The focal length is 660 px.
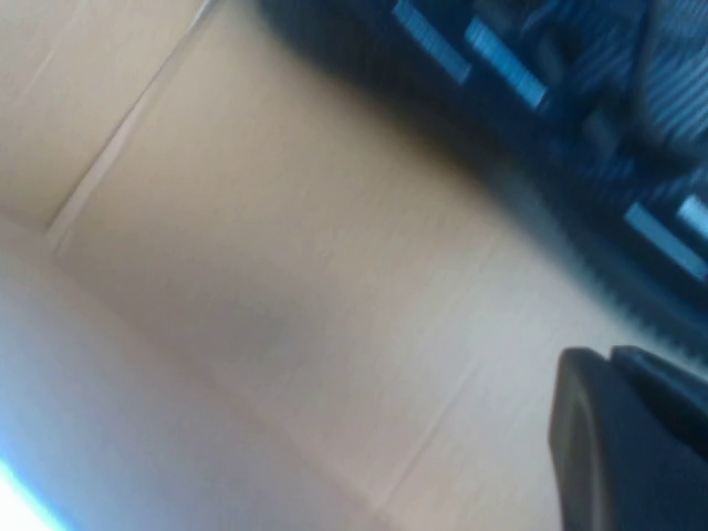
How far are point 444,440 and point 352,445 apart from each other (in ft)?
0.10

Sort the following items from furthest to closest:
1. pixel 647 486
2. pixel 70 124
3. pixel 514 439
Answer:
pixel 70 124 > pixel 514 439 > pixel 647 486

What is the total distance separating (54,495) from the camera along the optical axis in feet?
0.79

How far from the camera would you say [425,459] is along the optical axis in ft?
0.71

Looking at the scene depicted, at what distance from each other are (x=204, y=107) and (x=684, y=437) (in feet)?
0.70

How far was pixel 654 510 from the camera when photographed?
0.198 feet

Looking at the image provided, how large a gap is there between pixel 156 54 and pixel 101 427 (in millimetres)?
146

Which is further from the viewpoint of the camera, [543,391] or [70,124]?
[70,124]

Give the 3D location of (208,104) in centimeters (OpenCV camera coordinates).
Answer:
(-5.2, -6.5, 25.6)

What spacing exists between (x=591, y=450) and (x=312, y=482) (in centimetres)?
15.8

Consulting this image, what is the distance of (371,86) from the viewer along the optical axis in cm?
24.5

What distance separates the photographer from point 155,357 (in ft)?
0.79

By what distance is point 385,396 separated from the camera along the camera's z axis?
0.22 meters

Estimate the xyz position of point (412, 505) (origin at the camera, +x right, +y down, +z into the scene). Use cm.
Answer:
(2.2, 7.5, 21.5)

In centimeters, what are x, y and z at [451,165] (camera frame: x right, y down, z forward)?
(3.8, -3.8, 23.3)

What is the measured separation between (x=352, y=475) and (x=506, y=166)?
0.12 metres

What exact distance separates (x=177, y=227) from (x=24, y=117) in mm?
91

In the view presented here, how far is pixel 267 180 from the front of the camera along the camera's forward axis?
244mm

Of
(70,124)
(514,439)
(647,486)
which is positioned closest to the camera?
(647,486)

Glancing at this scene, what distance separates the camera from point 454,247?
0.23 metres

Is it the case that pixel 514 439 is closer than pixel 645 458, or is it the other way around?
pixel 645 458

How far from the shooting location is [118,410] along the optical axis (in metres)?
0.25

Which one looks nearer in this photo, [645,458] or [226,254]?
[645,458]
